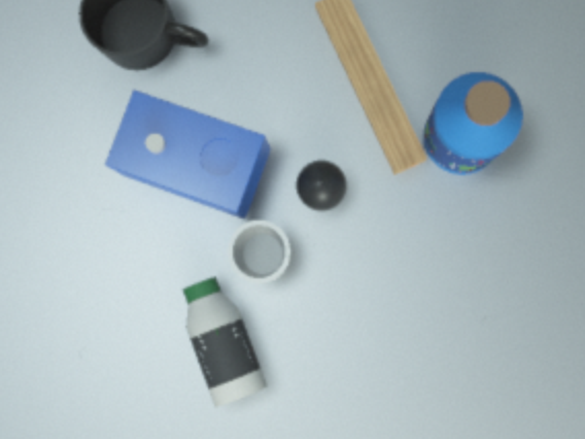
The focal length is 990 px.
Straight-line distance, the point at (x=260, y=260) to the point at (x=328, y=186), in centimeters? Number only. 9.1
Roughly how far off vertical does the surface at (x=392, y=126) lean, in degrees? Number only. 90
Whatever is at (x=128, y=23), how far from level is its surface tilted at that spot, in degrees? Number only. 0
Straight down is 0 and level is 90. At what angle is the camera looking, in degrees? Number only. 5
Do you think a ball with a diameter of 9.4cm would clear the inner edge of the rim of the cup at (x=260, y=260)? No.
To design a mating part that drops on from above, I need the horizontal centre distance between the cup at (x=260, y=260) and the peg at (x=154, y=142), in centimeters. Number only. 11.5
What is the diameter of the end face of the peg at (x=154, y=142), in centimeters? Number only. 1.4
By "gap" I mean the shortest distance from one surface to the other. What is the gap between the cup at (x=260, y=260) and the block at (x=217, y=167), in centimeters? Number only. 0.8
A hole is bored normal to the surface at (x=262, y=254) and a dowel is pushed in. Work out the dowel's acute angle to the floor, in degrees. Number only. 90
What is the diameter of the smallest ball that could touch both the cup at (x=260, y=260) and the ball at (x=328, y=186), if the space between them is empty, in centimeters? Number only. 2.9
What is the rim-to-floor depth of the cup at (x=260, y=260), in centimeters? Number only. 4.3
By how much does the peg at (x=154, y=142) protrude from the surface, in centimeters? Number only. 1.0
